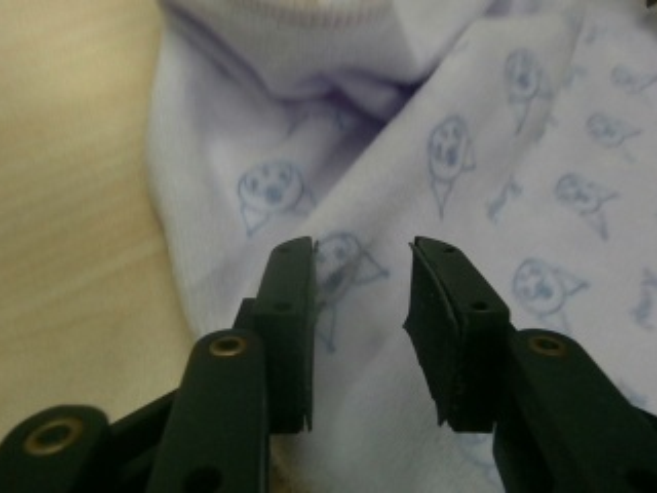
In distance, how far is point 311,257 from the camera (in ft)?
0.310

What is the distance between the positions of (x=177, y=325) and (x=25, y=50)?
0.417 ft

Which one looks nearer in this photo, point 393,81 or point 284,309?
point 284,309

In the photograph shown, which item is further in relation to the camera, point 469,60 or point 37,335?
point 469,60

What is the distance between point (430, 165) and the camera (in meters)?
0.143

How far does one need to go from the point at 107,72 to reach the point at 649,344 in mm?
206

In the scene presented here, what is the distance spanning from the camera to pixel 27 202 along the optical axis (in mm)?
127

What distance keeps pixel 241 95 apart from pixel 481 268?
9.5 cm

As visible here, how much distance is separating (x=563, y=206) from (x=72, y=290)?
167mm

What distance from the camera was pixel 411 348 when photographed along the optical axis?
10.7 centimetres

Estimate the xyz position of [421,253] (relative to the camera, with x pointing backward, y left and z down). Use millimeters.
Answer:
(-96, -20, 2)

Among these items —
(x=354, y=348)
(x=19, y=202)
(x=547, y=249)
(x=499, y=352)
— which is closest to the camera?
(x=499, y=352)

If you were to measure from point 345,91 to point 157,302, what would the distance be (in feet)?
0.308

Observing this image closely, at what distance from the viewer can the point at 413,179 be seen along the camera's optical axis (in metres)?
0.137

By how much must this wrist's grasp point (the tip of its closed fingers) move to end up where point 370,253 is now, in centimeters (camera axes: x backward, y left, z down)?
(-0.7, -0.4, -0.6)

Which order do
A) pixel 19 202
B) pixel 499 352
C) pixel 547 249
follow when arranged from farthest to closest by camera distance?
pixel 547 249, pixel 19 202, pixel 499 352

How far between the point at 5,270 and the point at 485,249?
0.141 m

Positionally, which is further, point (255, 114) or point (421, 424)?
point (255, 114)

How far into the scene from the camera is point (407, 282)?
0.121 meters

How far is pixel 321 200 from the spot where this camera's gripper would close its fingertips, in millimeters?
26

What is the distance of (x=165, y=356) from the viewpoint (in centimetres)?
11.4

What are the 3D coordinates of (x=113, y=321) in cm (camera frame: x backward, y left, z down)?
(-11.6, 5.6, 2.0)

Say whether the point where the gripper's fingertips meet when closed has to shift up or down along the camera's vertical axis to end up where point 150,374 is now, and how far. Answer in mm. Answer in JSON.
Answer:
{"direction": "down", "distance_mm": 25}

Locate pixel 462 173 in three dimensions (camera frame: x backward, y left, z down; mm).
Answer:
(-155, -46, -25)

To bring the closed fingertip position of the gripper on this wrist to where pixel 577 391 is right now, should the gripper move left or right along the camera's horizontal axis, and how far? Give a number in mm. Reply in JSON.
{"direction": "right", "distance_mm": 26}

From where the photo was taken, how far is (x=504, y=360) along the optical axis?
0.243ft

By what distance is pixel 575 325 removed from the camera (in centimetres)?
13.7
